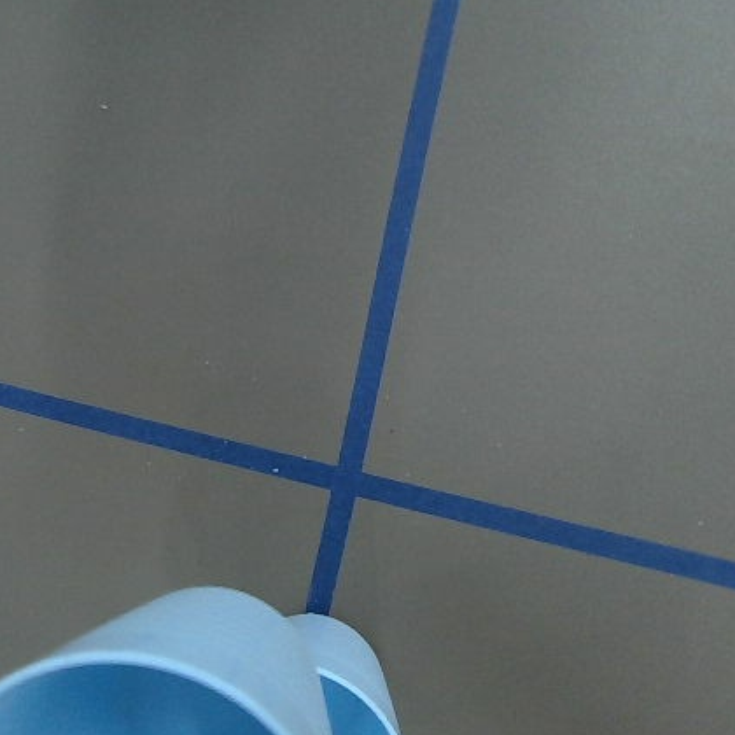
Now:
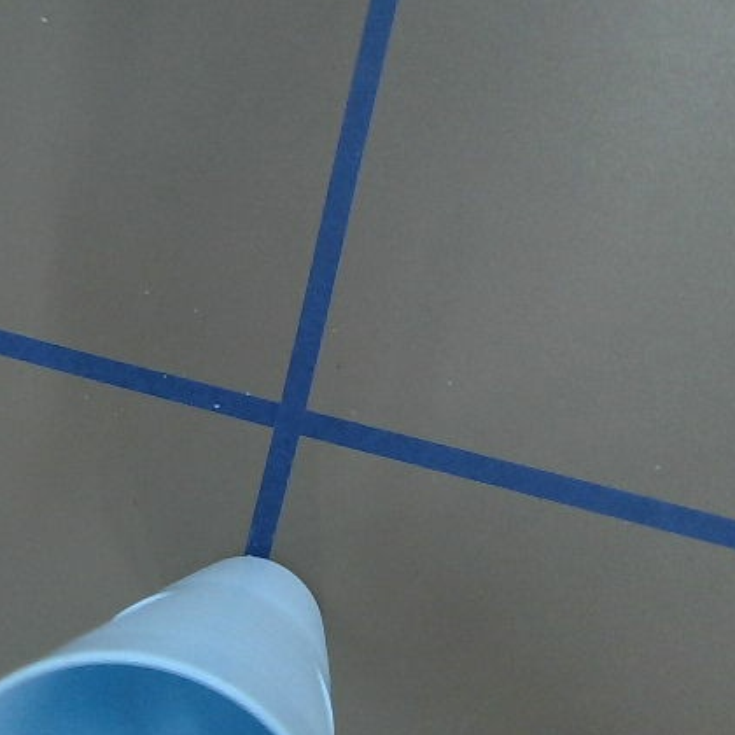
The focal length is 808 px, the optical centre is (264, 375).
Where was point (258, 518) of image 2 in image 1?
[317, 575]
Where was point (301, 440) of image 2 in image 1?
[358, 501]
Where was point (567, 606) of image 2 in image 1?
[617, 656]
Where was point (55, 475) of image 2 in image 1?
[121, 537]
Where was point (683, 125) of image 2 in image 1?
[715, 199]
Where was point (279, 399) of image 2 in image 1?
[335, 463]
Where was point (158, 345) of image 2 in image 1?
[218, 412]
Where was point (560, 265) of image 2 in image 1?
[602, 332]
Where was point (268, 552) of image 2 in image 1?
[328, 608]
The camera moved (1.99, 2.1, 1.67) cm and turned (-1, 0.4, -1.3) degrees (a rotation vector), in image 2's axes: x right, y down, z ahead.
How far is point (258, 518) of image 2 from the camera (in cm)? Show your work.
In image 1: (317, 575)
Lens distortion: small
Without the rotation = (317, 575) rotated by (1, -0.4, 1.3) degrees = (307, 561)
Disparity in x = 307 − 258 = 49 px
Pixels from centre = 307 − 264 = 43 px
Depth = (focal length × move right − pixels from centre × move ahead) / disparity = (808 × 1.99 − 43 × 1.67) / 49 = (1607.92 − 71.81) / 49 = 1536.11 / 49 = 31.3 cm
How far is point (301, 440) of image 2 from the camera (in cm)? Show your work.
In image 1: (358, 501)
Lens distortion: small
Without the rotation = (358, 501) rotated by (1, -0.4, 1.3) degrees = (349, 489)
Disparity in y = 489 − 440 = 49 px
Pixels from centre = 489 − 375 = 114 px
Depth = (focal length × move down − pixels from centre × move ahead) / disparity = (808 × 2.1 − 114 × 1.67) / 49 = (1696.8 − 190.38) / 49 = 1506.42 / 49 = 30.7 cm
